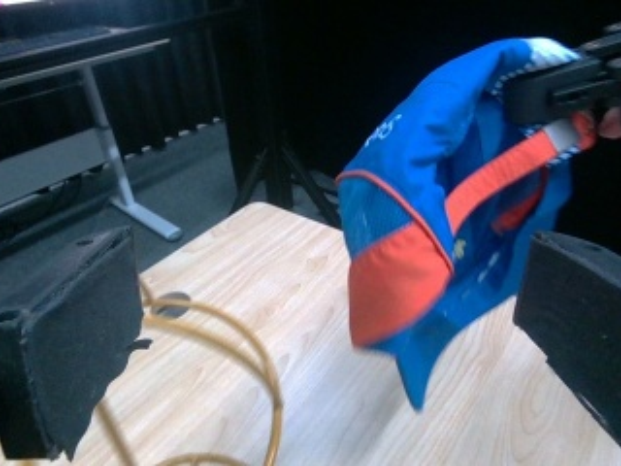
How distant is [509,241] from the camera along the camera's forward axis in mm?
238

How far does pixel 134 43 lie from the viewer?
3.680 feet

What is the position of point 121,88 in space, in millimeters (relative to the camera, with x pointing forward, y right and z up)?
(2115, -976, 745)

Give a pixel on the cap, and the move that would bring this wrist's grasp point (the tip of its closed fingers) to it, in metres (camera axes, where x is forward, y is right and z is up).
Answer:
(431, 195), offset (0.058, 0.045, 0.023)

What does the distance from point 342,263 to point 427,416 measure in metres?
0.233

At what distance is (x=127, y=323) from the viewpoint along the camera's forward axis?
86 millimetres

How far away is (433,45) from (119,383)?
4.118 ft

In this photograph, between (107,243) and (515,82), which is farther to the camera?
(515,82)

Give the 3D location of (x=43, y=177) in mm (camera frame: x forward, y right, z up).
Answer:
(1563, -1028, 213)

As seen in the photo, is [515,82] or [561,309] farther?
[515,82]

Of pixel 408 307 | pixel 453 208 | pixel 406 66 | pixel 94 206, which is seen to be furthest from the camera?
pixel 94 206

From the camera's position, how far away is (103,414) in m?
0.395

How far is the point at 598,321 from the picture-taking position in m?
0.075

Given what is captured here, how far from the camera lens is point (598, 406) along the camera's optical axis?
3.02 inches

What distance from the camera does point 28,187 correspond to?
153.2cm

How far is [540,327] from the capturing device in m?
0.090

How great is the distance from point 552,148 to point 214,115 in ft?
8.566

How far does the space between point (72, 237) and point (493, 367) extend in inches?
69.22
